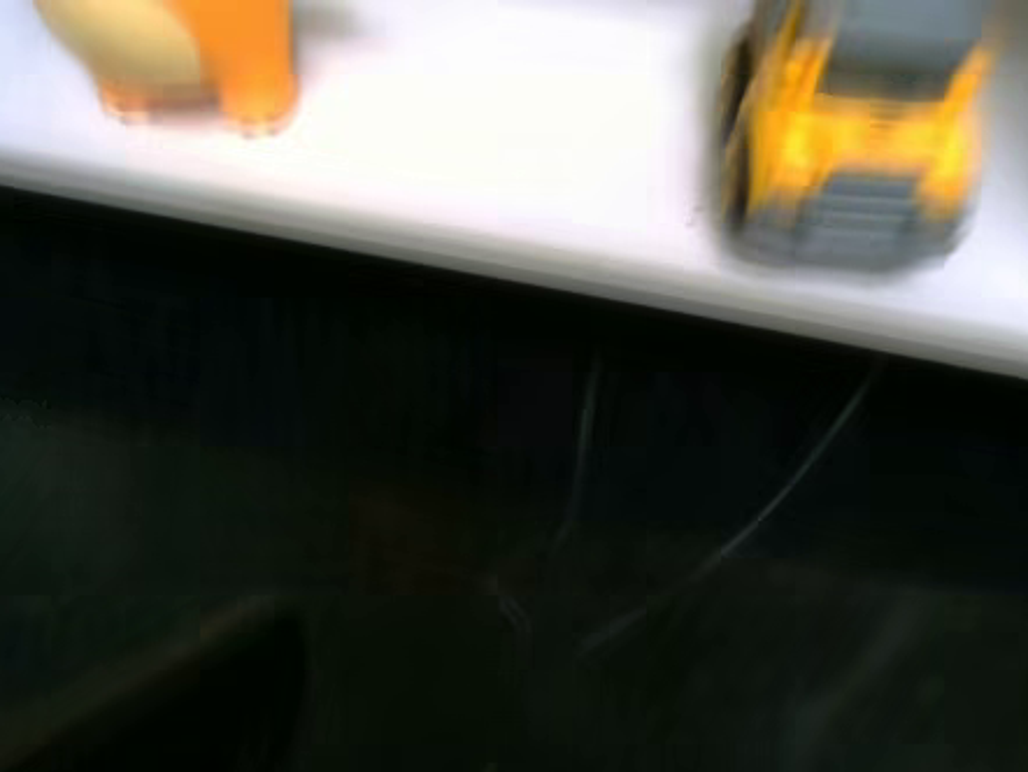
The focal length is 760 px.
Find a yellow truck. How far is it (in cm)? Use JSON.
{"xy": [850, 126], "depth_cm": 19.0}
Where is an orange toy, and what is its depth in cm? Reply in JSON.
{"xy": [168, 49], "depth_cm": 20.7}
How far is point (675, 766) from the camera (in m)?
0.226
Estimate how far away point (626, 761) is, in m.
0.225
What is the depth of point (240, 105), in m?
0.231
